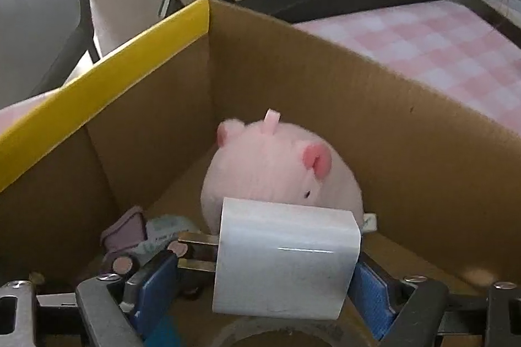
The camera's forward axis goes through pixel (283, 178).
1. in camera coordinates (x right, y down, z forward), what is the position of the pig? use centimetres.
(0.5, 0.3, 14.6)
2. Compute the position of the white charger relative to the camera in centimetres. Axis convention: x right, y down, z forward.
(0.8, 3.2, 12.4)
